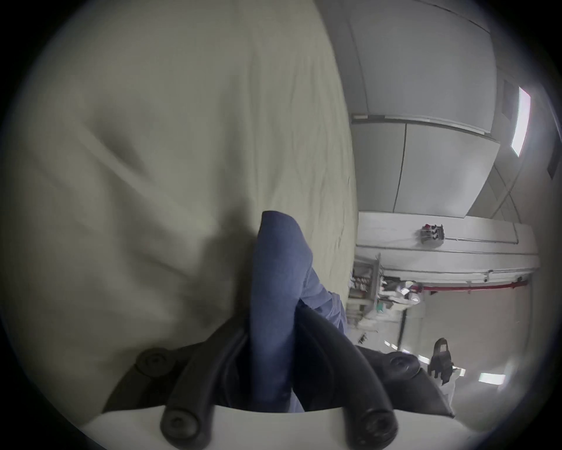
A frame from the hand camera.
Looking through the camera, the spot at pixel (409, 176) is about 4.2 feet away.
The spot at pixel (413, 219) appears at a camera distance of 7.2 feet.
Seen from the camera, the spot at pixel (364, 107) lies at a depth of 3.1 feet.
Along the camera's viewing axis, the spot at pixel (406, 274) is 6.8 feet out.
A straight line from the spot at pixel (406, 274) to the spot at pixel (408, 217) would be 3.1 feet long.
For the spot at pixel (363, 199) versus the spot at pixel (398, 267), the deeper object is the spot at pixel (398, 267).
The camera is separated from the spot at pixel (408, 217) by 7.4 feet.
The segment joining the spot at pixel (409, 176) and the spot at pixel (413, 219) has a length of 4.4 feet.
